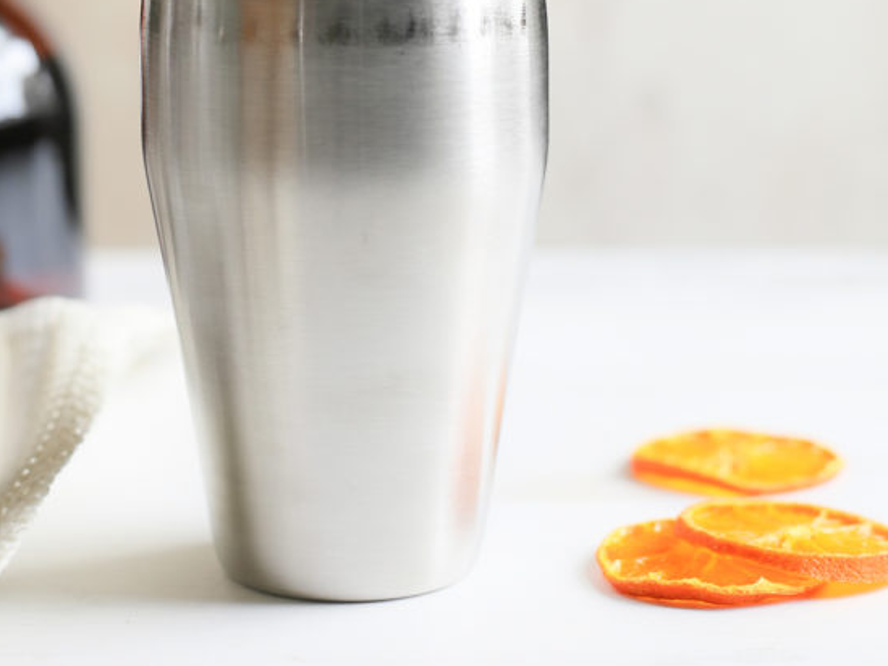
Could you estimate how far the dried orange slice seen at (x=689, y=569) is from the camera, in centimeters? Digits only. 54.5
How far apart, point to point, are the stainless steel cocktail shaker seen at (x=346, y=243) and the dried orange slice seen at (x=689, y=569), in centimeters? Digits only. 10.8
